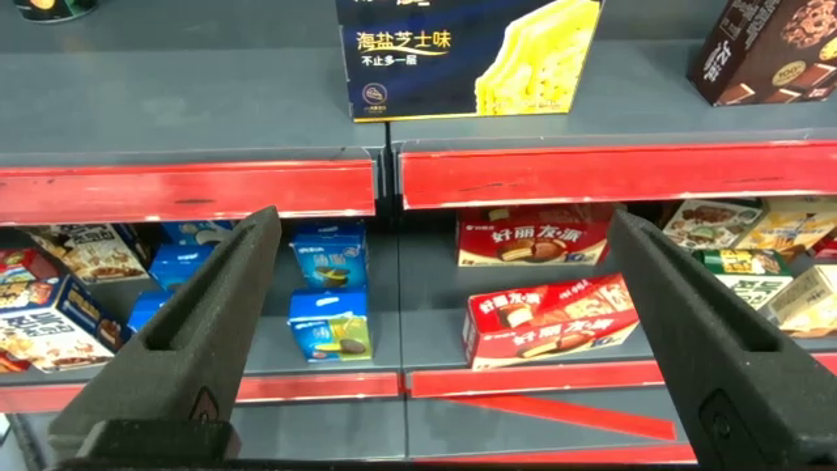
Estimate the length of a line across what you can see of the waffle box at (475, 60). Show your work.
True span ≈ 14.1 cm
Edges: (344, 60), (585, 60)
Apparent span = 585 − 344 = 241 px
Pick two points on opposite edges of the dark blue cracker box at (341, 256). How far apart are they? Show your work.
True span ≈ 9.0 cm
Edges: (297, 256), (366, 256)
Apparent span = 366 − 297 = 69 px
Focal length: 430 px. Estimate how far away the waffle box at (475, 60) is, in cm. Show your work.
Depth = focal length × true span ÷ apparent span = 430 × 14.1 ÷ 241 = 25.2 cm
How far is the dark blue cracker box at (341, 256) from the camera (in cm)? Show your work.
Depth = focal length × true span ÷ apparent span = 430 × 9.0 ÷ 69 = 56.1 cm
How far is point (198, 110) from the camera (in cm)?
29.0
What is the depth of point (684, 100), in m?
0.290
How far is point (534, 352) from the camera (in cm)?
54.7
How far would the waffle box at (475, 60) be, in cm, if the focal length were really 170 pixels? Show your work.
Depth = focal length × true span ÷ apparent span = 170 × 14.1 ÷ 241 = 9.9 cm
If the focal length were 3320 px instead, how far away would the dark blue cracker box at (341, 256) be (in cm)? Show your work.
Depth = focal length × true span ÷ apparent span = 3320 × 9.0 ÷ 69 = 433.0 cm
